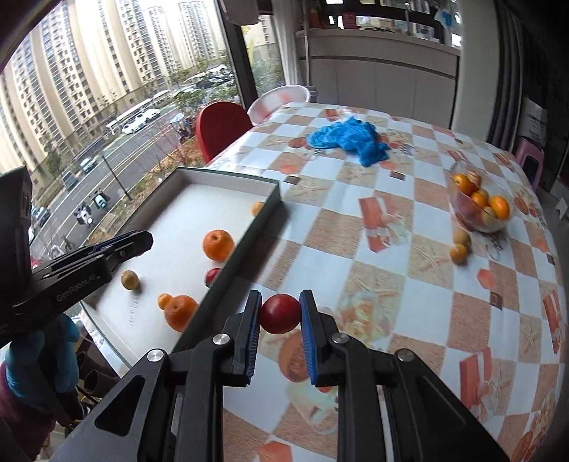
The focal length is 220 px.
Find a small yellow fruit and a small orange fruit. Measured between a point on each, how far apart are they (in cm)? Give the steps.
Small yellow fruit: pixel (459, 252), depth: about 19.2 cm
Small orange fruit: pixel (218, 244), depth: about 23.9 cm
Offset across the image: about 27.9 cm
Depth offset = 23.9 - 19.2 = 4.7 cm
Distance = sqrt(offset across the image^2 + depth offset^2) = sqrt(27.9^2 + 4.7^2) = 28.3 cm
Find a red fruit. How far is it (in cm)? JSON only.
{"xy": [279, 315], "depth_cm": 10.7}
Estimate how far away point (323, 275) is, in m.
0.229
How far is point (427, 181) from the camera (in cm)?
29.5
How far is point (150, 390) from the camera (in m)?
0.044
